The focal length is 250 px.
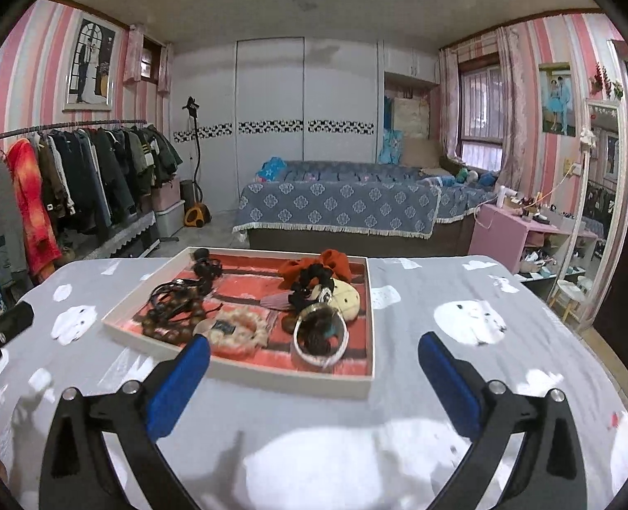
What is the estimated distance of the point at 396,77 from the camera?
2.876 m

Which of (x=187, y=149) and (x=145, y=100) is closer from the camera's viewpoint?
(x=145, y=100)

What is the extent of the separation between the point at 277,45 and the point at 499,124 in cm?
299.2

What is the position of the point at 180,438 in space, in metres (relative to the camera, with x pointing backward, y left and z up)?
(-0.154, 0.116, -0.158)

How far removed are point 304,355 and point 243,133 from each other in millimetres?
3469

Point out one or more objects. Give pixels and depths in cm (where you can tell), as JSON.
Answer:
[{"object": "pale beaded ring", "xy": [240, 328]}, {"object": "white tray", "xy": [246, 366], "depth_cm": 20.3}, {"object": "orange scrunchie", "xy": [334, 261], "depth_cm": 34.7}]

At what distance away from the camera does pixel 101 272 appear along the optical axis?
1.320ft

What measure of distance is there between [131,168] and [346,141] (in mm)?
2662

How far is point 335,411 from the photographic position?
0.635 ft

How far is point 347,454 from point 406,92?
4197mm

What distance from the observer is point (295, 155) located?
3262 mm

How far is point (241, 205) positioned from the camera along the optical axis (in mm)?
1467

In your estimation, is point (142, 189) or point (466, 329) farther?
point (142, 189)

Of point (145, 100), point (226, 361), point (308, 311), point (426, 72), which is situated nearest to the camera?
point (226, 361)

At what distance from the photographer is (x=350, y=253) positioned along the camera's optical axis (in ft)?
5.541

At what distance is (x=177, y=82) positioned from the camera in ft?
8.500

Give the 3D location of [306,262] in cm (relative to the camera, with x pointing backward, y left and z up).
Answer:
(-37.9, 1.1, -1.1)

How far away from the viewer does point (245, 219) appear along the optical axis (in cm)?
148.4
